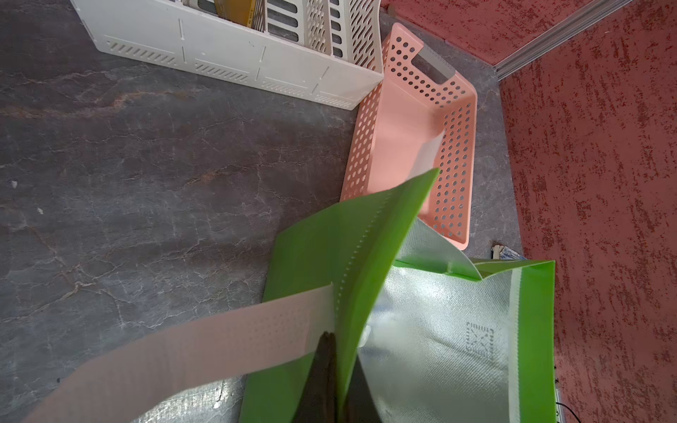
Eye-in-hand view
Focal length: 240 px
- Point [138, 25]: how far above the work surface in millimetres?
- 54 millimetres
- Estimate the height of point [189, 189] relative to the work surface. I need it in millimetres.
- 0 millimetres
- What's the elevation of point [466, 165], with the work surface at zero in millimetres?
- 74 millimetres
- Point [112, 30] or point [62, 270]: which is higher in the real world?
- point [112, 30]
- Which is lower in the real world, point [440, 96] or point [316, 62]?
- point [440, 96]
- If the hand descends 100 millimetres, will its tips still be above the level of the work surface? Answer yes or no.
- yes
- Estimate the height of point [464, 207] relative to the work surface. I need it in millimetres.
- 74 millimetres
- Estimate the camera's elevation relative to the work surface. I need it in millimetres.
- 322 millimetres
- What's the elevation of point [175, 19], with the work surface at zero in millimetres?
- 75 millimetres
